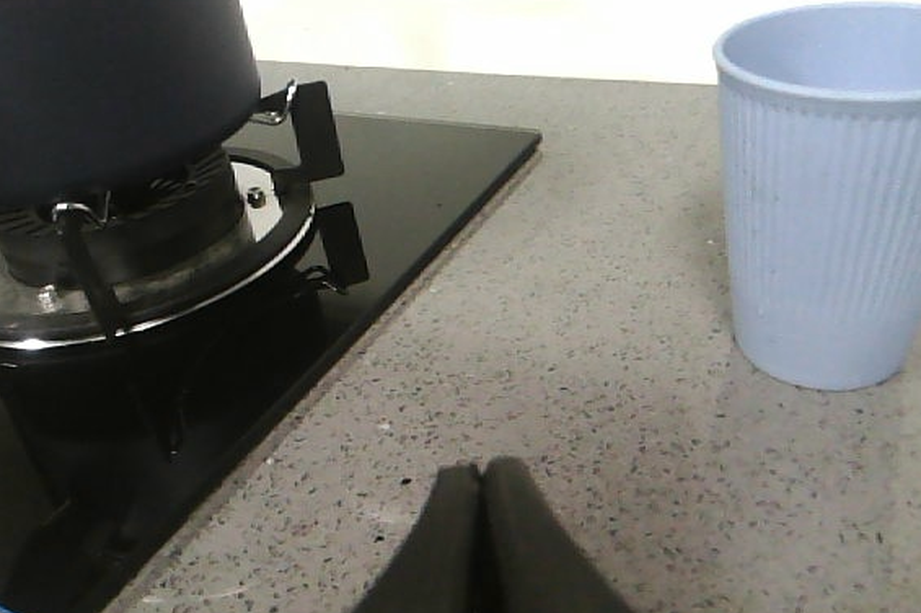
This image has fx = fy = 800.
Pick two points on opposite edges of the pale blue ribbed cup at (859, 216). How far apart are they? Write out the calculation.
Actual size: about 12.3 cm
Endpoints: (859, 4), (859, 387)
Size in the image = 387 - 4 = 383 px
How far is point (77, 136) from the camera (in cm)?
29.2
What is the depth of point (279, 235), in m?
0.38
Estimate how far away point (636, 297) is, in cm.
32.5
